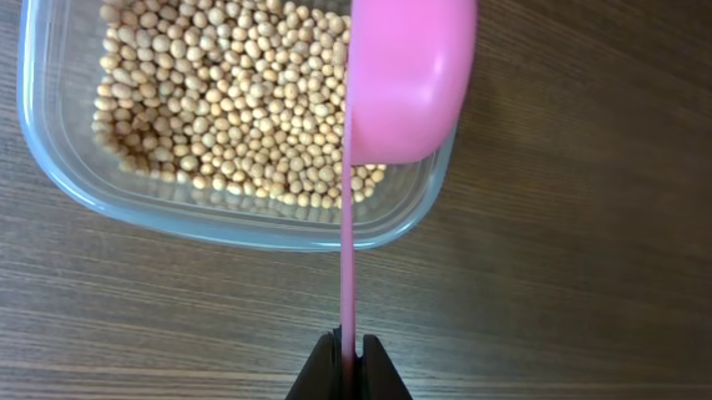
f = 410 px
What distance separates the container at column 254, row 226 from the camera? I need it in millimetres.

The depth is 171 mm.

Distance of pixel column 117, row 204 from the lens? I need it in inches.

Looks like 5.6 in.

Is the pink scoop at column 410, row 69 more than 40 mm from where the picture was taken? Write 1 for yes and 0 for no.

1

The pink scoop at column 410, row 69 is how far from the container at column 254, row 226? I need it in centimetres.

I'd say 10.1 cm.

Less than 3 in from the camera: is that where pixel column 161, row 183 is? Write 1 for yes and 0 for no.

0

